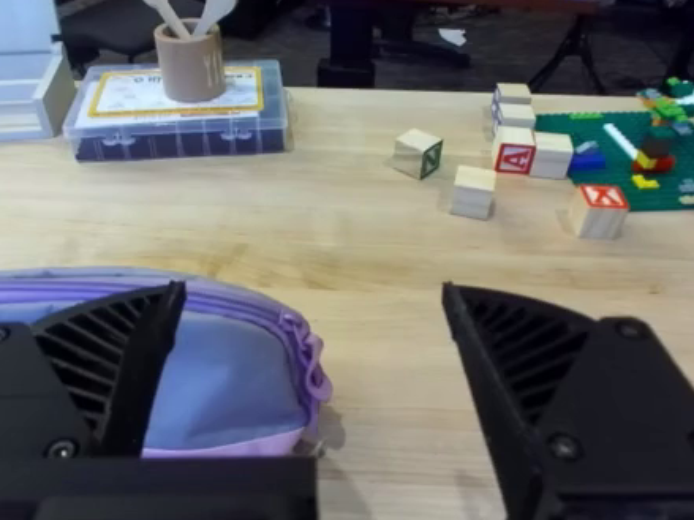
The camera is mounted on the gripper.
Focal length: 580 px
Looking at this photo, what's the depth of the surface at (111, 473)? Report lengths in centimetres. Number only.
9.7
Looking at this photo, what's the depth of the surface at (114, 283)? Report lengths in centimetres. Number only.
25.6
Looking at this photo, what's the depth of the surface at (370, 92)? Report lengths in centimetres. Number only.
63.1
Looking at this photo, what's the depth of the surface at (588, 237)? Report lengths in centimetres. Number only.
45.8
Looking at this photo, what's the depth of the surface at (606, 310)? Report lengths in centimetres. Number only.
40.4
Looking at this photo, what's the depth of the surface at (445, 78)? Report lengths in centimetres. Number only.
282.6
